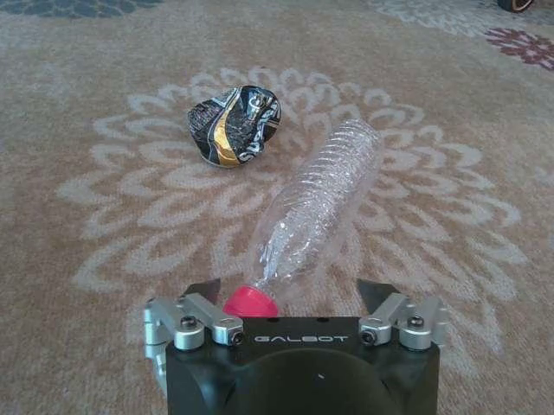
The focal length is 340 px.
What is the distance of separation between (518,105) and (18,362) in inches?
26.12

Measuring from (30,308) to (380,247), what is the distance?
10.53 inches

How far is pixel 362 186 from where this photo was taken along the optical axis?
277 millimetres

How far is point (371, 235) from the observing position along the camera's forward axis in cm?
30.4

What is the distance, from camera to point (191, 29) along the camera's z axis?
0.547 metres

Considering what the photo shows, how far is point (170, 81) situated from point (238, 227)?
0.252m

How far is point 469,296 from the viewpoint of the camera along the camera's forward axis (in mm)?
274

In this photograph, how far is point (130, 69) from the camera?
44.1cm

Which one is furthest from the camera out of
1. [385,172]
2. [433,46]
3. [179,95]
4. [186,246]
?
[433,46]

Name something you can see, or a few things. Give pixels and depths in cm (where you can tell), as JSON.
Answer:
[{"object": "carpet", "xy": [104, 130], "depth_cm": 35.4}, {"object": "clear plastic bottle", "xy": [315, 212]}]

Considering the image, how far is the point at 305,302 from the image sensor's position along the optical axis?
0.252 metres

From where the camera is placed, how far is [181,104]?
402 mm

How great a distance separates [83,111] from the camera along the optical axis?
1.215 ft

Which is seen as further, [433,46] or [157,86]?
[433,46]

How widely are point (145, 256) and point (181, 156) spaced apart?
121 mm

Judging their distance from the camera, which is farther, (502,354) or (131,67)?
(131,67)

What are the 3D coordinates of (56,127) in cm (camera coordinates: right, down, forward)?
(-22.4, -8.6, 34.8)

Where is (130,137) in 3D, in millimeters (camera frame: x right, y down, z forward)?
(-149, -76, 352)
